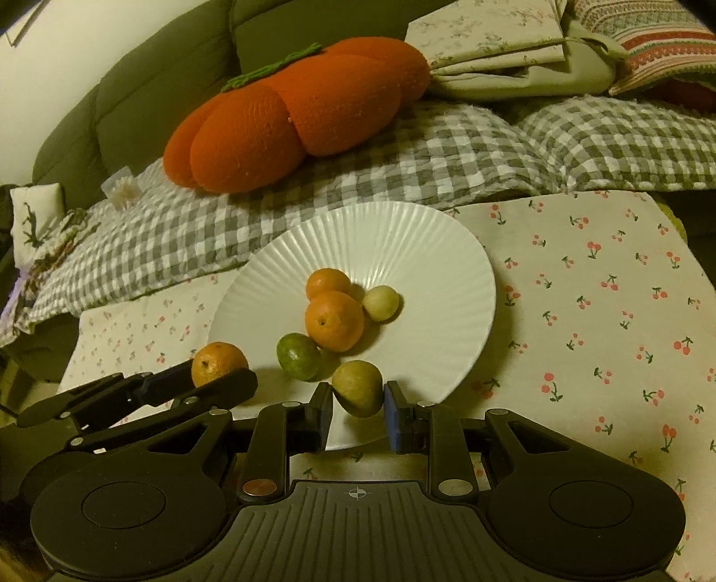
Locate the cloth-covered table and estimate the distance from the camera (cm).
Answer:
[604, 291], 19.8 cm

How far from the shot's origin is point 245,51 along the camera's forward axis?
61.7 cm

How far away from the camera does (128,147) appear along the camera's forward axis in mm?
756

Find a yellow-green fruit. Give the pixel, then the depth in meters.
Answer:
(358, 387), 0.132 meters

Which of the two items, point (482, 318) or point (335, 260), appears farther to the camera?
point (335, 260)

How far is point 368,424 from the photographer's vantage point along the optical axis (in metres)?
0.168

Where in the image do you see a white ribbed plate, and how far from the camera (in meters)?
(403,242), 0.261 meters

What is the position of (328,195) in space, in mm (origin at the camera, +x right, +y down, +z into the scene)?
(-31, -115, 322)

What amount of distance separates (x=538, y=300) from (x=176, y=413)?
0.236 metres

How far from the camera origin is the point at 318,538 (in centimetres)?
4.5

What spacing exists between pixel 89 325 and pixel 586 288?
25.02 inches

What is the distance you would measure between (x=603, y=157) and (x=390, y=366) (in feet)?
0.957

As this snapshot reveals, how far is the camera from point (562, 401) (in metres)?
0.169

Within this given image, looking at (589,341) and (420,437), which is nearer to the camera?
(420,437)

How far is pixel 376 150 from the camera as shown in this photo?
1.073 ft

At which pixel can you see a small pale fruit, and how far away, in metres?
[381, 303], 0.235 metres

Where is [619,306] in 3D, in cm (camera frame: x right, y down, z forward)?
(18.6, -0.2, 18.7)

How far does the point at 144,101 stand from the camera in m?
0.678

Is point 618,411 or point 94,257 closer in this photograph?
point 618,411

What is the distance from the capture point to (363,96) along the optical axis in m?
0.270

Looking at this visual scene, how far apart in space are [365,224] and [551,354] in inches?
7.15
